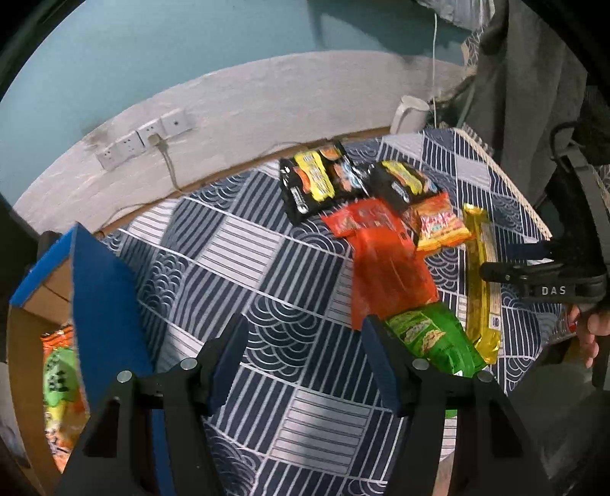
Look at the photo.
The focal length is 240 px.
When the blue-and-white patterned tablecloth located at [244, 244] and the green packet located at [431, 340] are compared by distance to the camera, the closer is the green packet.
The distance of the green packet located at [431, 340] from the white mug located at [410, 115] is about 851 millimetres.
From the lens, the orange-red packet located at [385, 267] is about 222 millimetres away.
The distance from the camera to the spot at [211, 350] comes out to 84 millimetres.
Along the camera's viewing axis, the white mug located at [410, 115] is 690 millimetres out.
